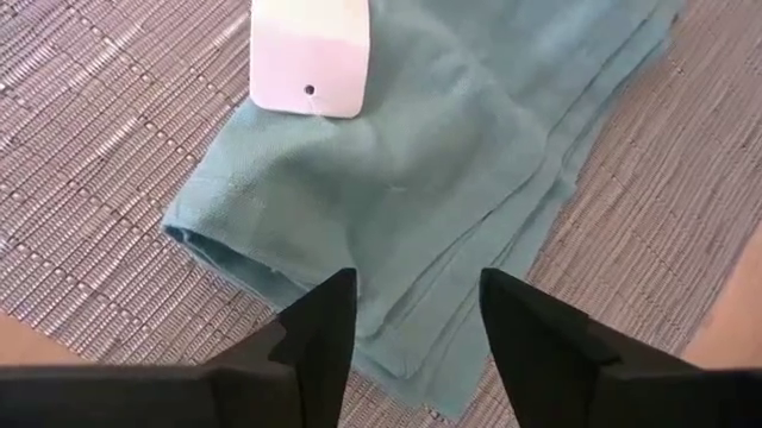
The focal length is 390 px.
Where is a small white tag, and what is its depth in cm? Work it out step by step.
Location: (311, 33)
Opposite edges: (250, 58), (368, 58)
Apparent size = 368 - 250 = 118 px
True size ~ 3.8 cm
Depth = focal length * true size / apparent size = 390 * 3.8 / 118 = 12.6 cm
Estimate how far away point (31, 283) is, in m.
0.129
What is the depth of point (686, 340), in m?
0.226
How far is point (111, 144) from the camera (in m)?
0.136
